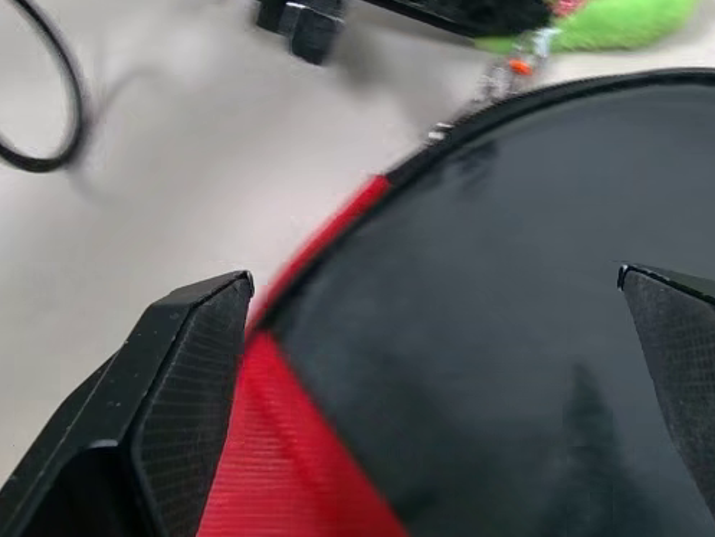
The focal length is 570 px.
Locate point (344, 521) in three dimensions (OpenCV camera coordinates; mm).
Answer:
(-3, 52, 120)

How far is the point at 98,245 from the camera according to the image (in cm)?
19.3

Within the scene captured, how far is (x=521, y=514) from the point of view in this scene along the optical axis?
0.389 ft

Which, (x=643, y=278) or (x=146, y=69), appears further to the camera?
(x=146, y=69)

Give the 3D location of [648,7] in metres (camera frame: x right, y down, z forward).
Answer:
(0.100, -0.090, 0.187)

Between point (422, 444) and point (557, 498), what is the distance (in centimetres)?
3.0

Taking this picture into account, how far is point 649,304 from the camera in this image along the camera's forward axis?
0.10 meters

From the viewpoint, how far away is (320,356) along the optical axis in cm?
14.0

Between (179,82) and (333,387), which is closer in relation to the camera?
(333,387)

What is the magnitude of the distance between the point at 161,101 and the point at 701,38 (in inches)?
8.07

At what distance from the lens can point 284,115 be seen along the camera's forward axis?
20.8cm

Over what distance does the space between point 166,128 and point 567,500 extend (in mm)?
182

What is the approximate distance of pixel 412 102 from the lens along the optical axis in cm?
20.3

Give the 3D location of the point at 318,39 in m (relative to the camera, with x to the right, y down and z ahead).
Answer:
(-0.013, -0.075, 0.182)

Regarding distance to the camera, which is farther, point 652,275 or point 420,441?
point 420,441

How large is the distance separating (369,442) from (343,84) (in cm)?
13.7

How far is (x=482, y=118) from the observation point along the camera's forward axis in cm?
16.8

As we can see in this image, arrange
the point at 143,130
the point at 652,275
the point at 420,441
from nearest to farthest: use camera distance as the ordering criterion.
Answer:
the point at 652,275, the point at 420,441, the point at 143,130

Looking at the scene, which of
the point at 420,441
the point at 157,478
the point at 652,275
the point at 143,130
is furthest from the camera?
the point at 143,130

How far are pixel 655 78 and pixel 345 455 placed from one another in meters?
0.14

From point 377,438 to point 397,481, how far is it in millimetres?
10

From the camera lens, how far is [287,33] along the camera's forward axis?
0.595 ft

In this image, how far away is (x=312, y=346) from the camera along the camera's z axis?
0.14m
